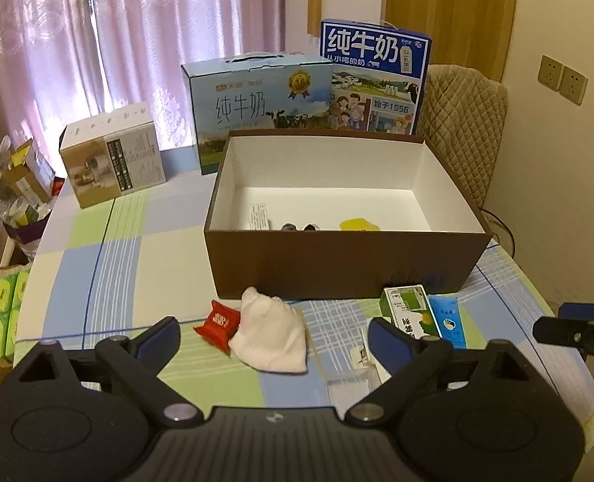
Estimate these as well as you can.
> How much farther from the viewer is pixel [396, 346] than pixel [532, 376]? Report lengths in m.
0.043 meters.
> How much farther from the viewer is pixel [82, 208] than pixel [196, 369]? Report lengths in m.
0.178 meters.
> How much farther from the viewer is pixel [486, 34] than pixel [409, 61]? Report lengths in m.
0.120 meters.
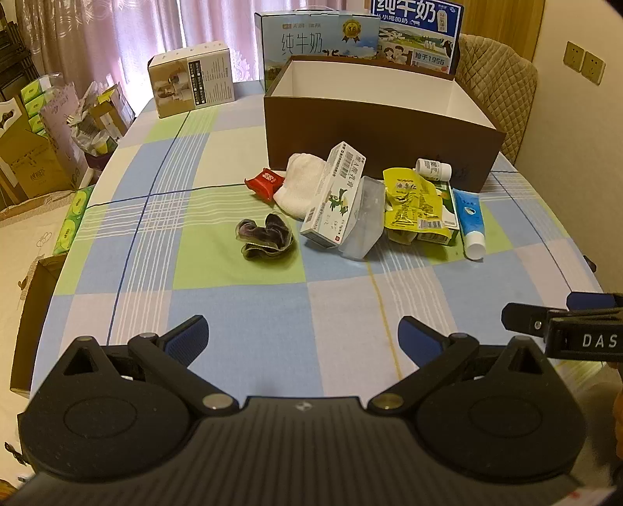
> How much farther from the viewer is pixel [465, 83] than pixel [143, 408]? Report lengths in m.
0.613 meters.
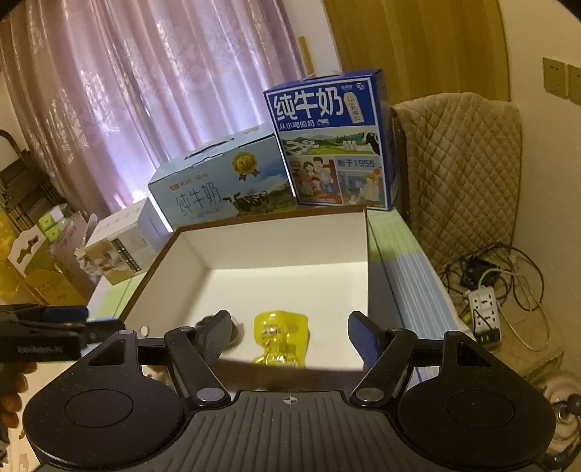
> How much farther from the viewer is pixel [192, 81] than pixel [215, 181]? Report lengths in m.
0.625 meters.
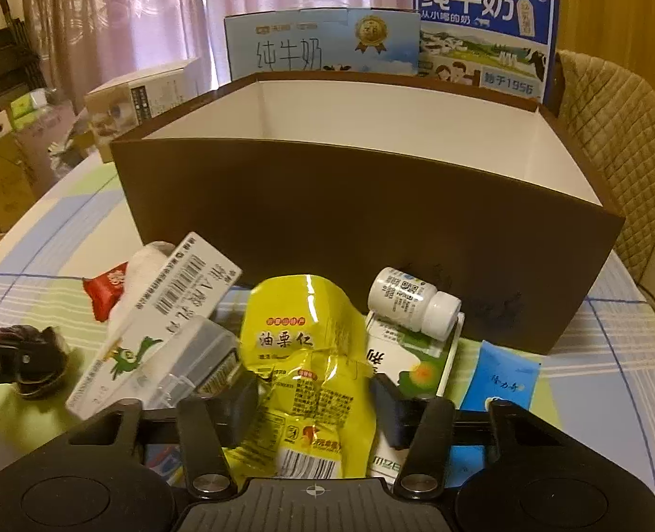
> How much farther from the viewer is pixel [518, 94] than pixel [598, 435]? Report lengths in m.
0.267 meters.
